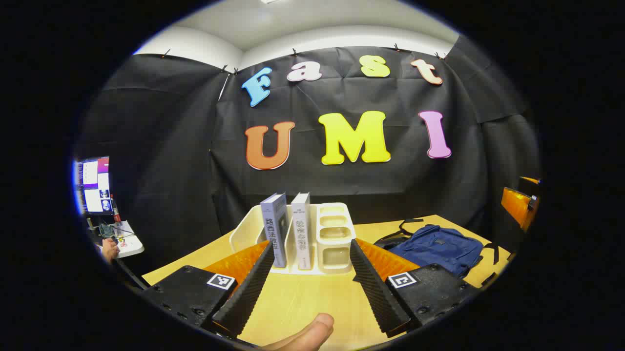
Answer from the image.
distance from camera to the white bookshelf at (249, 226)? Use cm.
Around 48.1 centimetres.
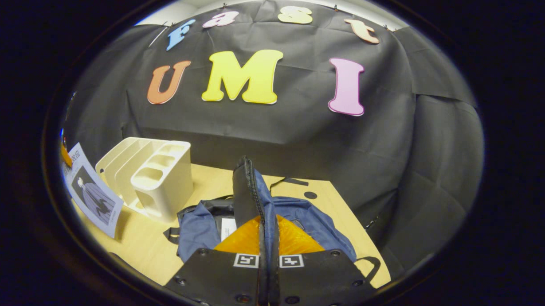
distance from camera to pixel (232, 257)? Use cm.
Around 5.9 centimetres.
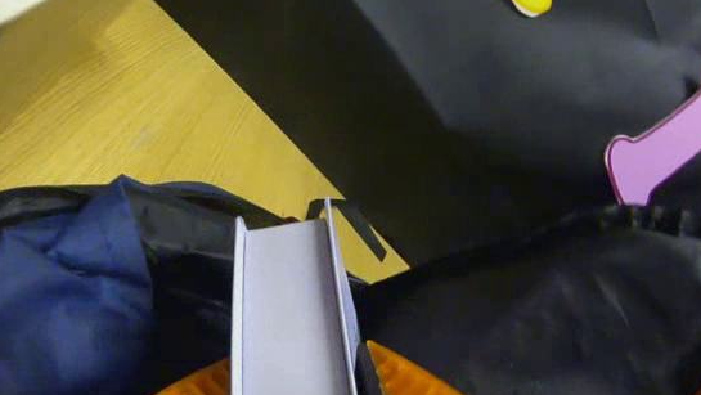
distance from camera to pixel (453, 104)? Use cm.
Around 47.6 centimetres.
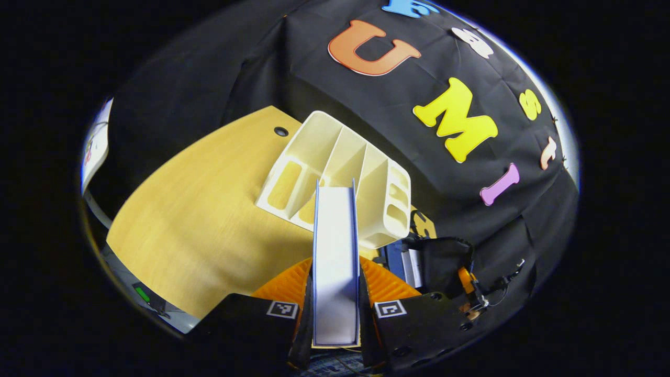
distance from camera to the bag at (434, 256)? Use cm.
Around 43.8 centimetres.
